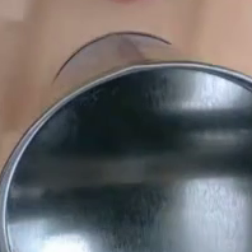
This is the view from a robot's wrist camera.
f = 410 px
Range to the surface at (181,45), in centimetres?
About 33.9 cm
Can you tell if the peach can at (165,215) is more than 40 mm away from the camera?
Yes
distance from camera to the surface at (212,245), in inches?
About 3.8 in
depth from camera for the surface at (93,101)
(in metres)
About 0.085 m
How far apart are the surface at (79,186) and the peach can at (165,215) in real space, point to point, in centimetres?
About 2.1 cm
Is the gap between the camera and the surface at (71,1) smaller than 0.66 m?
Yes
